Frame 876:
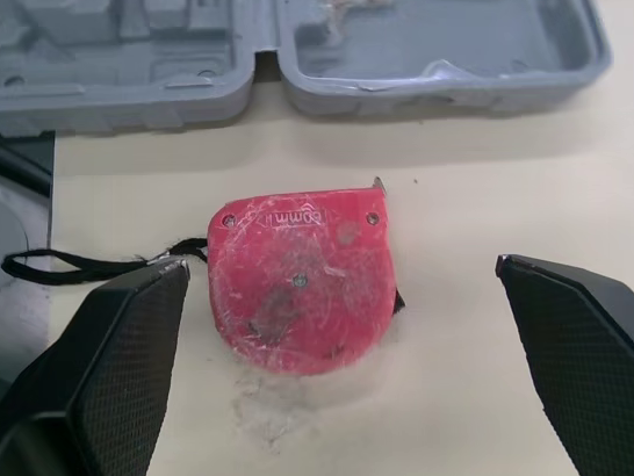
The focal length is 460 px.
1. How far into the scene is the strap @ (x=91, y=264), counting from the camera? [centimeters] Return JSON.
{"value_cm": 15.1}
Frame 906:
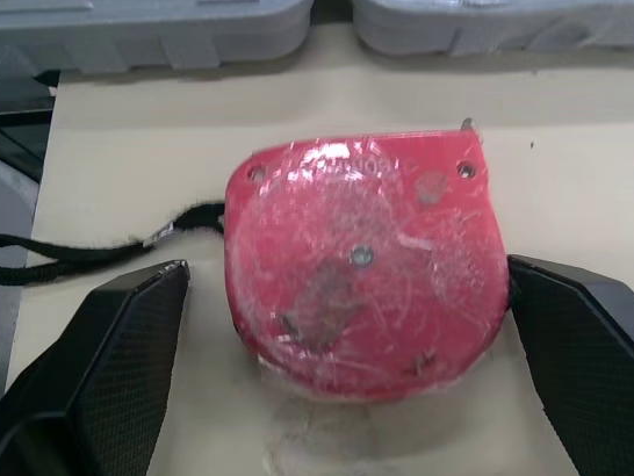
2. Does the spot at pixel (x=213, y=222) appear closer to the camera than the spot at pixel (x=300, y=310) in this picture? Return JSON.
{"value": false}
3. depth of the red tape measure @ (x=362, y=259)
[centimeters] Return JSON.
{"value_cm": 8.4}
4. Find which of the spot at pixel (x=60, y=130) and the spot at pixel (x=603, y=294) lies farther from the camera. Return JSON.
{"value": "spot at pixel (x=60, y=130)"}
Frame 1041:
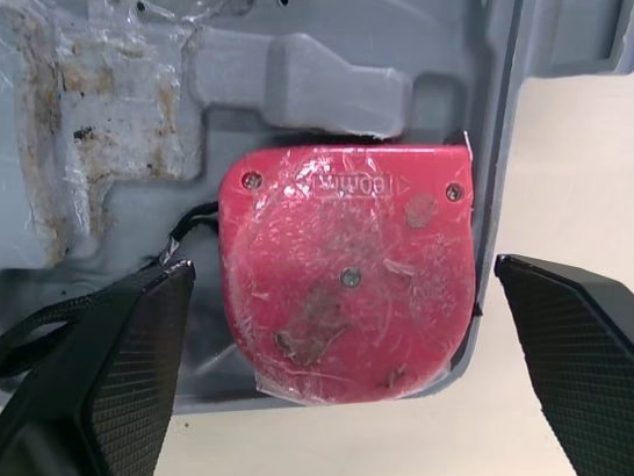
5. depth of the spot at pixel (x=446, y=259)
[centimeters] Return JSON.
{"value_cm": 9.7}
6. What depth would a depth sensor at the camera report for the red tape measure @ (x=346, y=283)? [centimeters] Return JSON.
{"value_cm": 9.3}
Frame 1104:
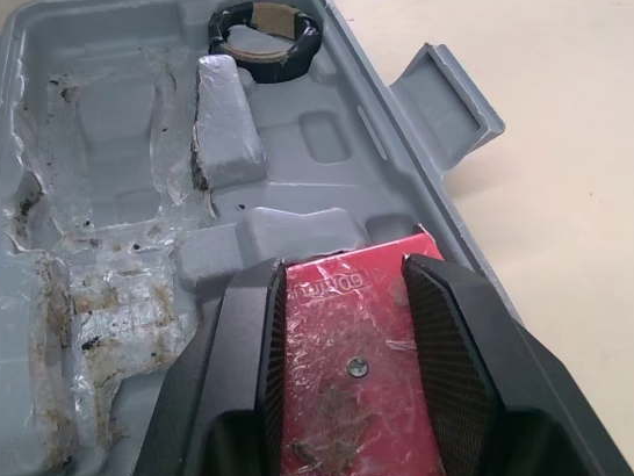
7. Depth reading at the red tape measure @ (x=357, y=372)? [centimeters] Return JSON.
{"value_cm": 9.2}
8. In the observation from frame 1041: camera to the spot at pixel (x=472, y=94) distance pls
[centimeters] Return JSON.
{"value_cm": 11.6}
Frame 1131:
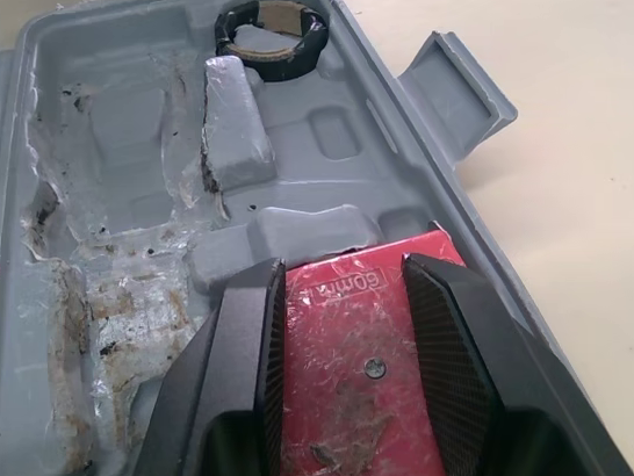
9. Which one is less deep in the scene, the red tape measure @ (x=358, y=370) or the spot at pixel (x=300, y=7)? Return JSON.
{"value": "red tape measure @ (x=358, y=370)"}
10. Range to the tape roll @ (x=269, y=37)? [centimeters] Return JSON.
{"value_cm": 17.9}
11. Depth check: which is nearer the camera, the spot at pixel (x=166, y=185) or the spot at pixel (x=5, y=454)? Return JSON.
{"value": "spot at pixel (x=5, y=454)"}
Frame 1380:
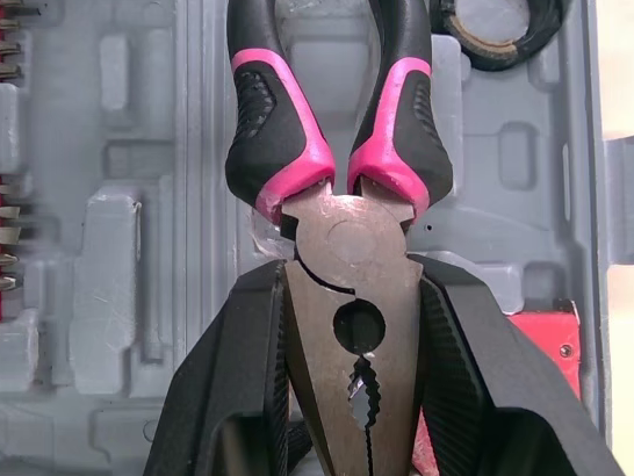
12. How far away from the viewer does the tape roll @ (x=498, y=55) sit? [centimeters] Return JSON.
{"value_cm": 15.4}
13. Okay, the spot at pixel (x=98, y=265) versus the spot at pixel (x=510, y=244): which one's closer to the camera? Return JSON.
{"value": "spot at pixel (x=98, y=265)"}
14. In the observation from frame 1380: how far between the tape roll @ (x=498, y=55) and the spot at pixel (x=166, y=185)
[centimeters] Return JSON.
{"value_cm": 12.0}
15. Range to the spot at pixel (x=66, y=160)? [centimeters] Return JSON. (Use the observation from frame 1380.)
{"value_cm": 15.0}
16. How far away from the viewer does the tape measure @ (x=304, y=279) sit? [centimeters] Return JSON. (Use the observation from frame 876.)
{"value_cm": 14.1}
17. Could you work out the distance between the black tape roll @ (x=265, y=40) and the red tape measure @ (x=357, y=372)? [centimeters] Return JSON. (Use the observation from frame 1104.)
{"value_cm": 14.1}
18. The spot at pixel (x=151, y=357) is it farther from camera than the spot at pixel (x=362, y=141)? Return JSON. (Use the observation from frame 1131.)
{"value": false}
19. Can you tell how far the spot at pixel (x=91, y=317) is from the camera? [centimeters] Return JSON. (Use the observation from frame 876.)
{"value_cm": 6.7}
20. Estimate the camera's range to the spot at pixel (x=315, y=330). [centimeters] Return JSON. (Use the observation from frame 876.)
{"value_cm": 14.0}
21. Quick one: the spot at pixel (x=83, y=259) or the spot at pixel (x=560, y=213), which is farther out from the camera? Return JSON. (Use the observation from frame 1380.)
{"value": "spot at pixel (x=560, y=213)"}
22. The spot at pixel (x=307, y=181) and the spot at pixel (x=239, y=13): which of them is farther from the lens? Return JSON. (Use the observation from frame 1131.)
{"value": "spot at pixel (x=239, y=13)"}
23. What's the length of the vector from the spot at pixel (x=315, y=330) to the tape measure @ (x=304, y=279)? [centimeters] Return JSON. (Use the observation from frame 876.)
{"value_cm": 1.6}
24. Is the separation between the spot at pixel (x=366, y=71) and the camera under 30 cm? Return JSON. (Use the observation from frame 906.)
{"value": true}
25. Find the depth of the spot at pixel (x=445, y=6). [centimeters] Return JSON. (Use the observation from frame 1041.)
{"value_cm": 11.5}
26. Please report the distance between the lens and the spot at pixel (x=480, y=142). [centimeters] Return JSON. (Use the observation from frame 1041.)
{"value_cm": 11.6}
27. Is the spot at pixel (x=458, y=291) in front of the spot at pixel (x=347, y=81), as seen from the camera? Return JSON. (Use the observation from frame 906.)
{"value": true}
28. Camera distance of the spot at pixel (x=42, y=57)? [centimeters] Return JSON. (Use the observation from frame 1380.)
{"value_cm": 15.0}
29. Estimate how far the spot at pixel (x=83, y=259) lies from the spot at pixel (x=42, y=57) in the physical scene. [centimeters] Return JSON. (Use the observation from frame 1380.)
{"value_cm": 7.2}
